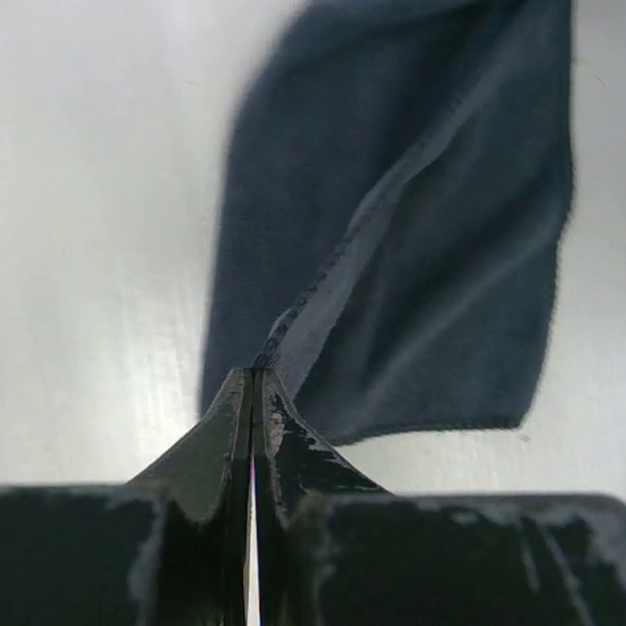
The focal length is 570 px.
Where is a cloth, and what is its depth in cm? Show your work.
Pixel: (399, 166)
Edge pixels: (224, 192), (562, 229)
Apparent span = sqrt((562 - 224)^2 + (229 - 192)^2) = 340 px
Actual span ≈ 14.3 cm
Depth = focal length * actual span / apparent span = 570 * 14.3 / 340 = 24.0 cm
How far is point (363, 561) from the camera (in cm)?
3.1
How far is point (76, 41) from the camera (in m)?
0.25
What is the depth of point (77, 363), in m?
0.26
